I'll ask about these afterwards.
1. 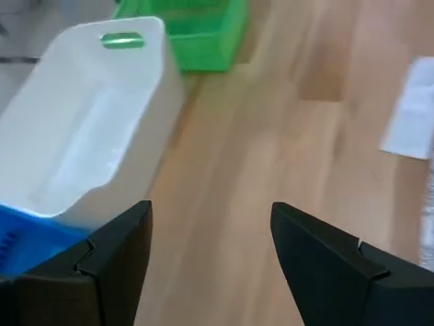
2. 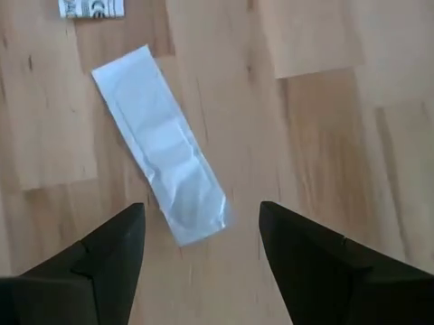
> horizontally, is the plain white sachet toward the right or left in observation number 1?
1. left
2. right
2
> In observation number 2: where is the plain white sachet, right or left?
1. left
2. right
1
